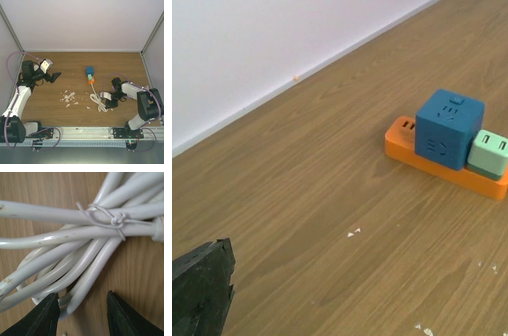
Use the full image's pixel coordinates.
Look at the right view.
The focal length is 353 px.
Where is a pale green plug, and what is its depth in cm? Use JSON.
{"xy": [491, 154], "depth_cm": 37.4}
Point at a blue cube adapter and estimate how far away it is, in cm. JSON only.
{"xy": [449, 127], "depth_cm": 36.7}
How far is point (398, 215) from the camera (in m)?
0.393
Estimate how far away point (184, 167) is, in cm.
44.9
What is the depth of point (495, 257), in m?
0.356
